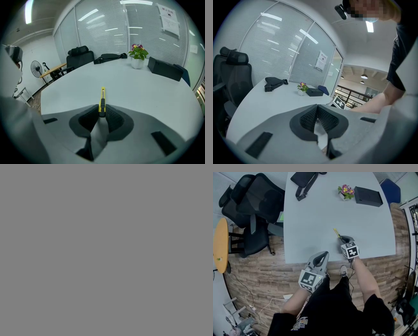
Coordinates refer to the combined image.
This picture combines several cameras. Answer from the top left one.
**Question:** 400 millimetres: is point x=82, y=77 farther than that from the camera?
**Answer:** no

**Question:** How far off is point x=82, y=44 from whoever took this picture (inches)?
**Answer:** 36.6 inches

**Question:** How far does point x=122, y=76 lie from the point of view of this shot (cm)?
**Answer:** 21.6 centimetres

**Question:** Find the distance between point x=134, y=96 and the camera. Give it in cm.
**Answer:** 12.3 centimetres

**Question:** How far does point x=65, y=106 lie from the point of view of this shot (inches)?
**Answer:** 4.6 inches

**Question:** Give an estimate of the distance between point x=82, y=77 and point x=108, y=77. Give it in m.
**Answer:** 0.146 metres

